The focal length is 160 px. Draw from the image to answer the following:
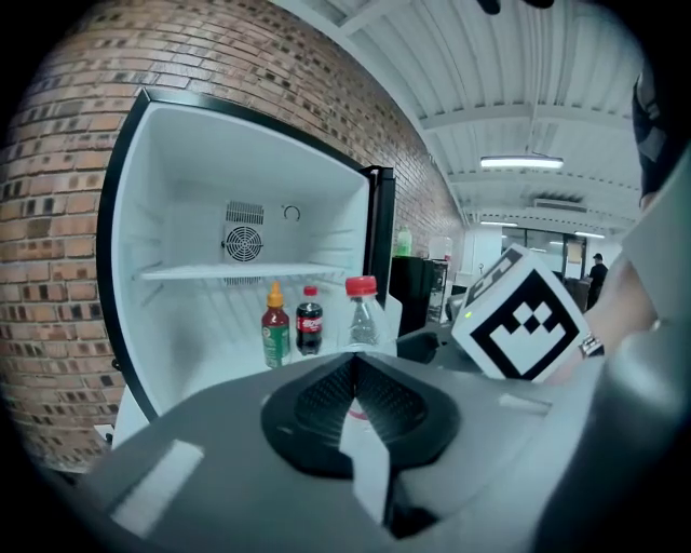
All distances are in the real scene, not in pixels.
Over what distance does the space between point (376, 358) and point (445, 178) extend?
319.5 centimetres

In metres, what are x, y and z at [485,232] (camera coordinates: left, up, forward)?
(-4.403, 1.337, 4.323)

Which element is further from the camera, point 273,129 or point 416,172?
point 416,172

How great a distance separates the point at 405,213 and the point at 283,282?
1.235m

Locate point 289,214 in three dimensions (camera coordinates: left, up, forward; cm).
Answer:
(16.2, 16.2, 41.3)

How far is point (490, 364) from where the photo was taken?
66 millimetres

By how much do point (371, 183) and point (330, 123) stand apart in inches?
25.90

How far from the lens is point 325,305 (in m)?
0.409

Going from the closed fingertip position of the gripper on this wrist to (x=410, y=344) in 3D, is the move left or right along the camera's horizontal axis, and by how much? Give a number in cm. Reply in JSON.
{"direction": "right", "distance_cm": 6.5}

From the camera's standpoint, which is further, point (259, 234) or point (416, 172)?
point (416, 172)

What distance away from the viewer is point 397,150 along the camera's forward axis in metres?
1.113

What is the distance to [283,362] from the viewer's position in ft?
0.973

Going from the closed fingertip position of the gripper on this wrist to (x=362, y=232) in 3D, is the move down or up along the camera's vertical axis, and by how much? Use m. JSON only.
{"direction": "up", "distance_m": 0.138}

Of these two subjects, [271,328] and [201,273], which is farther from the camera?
[271,328]

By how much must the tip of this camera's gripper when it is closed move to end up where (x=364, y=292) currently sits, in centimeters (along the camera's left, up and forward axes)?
(-0.6, 3.6, 4.6)

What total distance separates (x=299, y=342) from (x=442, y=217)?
8.973 feet

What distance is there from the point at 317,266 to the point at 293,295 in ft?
0.451

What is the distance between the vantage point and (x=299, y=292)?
46.6 cm

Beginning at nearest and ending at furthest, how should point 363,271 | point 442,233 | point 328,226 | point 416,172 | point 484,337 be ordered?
1. point 484,337
2. point 363,271
3. point 328,226
4. point 416,172
5. point 442,233

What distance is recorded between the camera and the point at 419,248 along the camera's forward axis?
5.508 ft

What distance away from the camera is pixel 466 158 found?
83.59 inches

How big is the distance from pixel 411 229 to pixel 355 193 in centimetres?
129.5

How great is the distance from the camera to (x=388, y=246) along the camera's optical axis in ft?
1.054

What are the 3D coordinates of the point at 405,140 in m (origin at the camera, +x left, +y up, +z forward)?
(-0.503, 1.206, 1.193)

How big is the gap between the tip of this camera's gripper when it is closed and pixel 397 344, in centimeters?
9.9

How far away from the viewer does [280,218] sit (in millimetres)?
396

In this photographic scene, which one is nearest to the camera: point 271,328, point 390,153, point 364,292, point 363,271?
point 364,292
